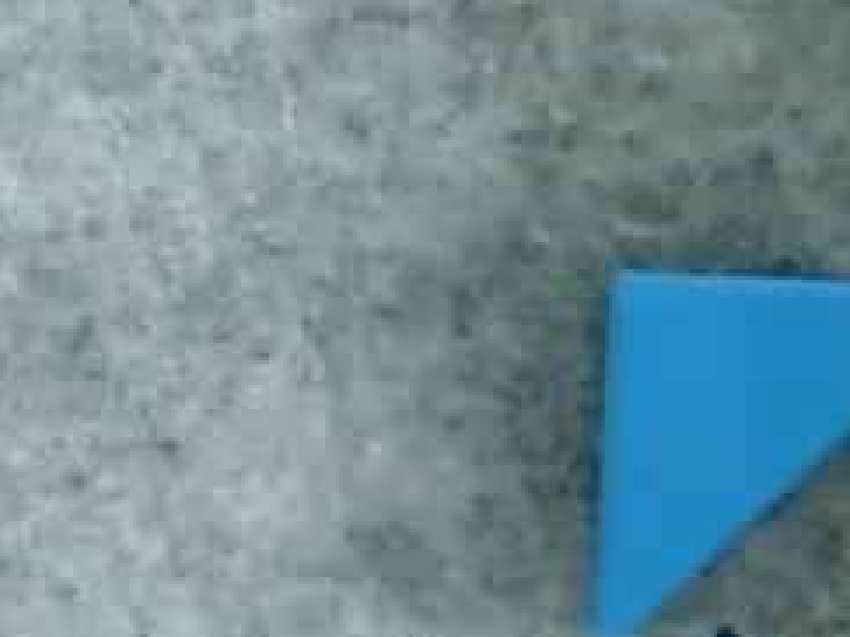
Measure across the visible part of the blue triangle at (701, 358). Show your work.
Actual span ≈ 2.2 cm
Edge pixels: (623, 270), (805, 474)
Span in pixels = √((805 - 623)² + (474 - 270)²) = 273 px
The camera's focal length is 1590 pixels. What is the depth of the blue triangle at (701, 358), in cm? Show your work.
Distance from the camera = focal length · actual span / span in pixels = 1590 · 2.2 / 273 = 12.8 cm
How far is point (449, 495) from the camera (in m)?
0.14
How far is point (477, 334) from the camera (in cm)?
13.4
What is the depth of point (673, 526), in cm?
13.1
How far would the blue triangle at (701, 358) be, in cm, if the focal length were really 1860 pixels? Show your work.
Distance from the camera = focal length · actual span / span in pixels = 1860 · 2.2 / 273 = 15.0 cm
